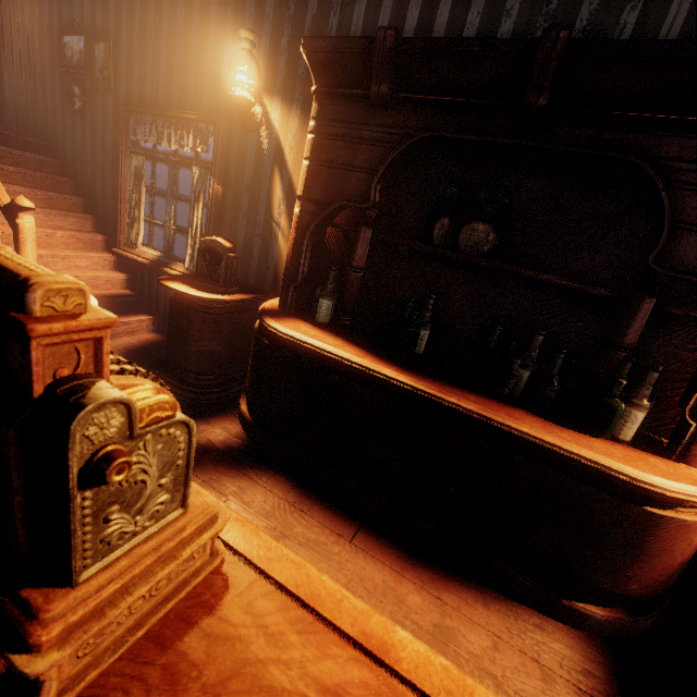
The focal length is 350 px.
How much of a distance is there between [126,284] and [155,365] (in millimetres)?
1793

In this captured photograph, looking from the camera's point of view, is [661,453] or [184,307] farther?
[184,307]

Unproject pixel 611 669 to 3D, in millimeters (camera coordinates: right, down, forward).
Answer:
(1336, 1629, 1771)

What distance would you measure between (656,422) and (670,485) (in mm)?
733

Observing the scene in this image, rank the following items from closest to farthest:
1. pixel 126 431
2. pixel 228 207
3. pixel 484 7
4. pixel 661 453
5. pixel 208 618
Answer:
1. pixel 126 431
2. pixel 208 618
3. pixel 661 453
4. pixel 484 7
5. pixel 228 207

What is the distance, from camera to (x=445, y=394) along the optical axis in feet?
6.81

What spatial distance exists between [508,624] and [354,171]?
9.59ft

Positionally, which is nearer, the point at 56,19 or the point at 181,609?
the point at 181,609

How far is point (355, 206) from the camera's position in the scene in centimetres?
250

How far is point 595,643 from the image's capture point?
1.88m

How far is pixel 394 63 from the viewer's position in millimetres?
2160

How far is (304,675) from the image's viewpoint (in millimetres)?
644

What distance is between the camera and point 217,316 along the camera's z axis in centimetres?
295

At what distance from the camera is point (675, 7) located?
1.91 meters

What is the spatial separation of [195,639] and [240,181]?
11.9 feet

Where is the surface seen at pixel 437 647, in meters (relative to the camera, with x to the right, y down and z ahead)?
(0.42, 1.42, 1.65)

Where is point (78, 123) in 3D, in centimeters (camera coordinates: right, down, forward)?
(-341, -284, 441)

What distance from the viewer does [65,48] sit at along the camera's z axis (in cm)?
419

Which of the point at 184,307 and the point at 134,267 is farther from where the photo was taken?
the point at 134,267

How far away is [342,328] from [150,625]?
7.46 feet

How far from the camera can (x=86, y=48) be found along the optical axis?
4.04 metres

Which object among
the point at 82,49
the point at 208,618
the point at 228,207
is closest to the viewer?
the point at 208,618

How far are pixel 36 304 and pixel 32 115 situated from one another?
264 inches
